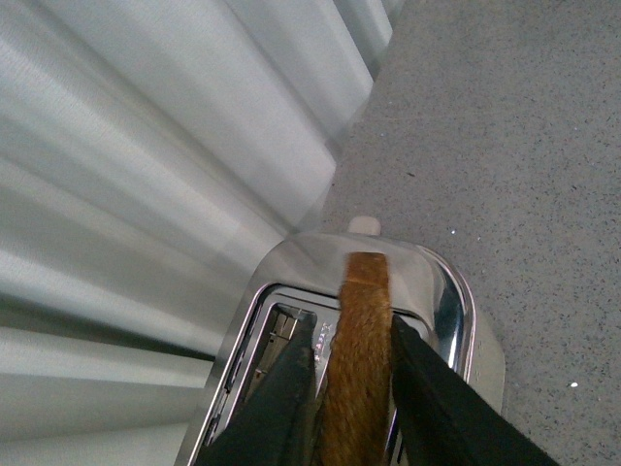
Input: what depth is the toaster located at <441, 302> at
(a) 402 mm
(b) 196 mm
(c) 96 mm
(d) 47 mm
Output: b
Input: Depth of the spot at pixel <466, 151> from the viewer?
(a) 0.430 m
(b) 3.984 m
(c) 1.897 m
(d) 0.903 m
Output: a
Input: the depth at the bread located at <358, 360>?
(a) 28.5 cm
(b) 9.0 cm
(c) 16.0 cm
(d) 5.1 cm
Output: b
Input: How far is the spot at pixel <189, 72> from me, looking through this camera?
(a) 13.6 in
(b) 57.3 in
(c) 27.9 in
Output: a
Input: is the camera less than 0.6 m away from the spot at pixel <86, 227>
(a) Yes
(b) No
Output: a
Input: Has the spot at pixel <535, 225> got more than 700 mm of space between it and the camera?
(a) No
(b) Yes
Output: a
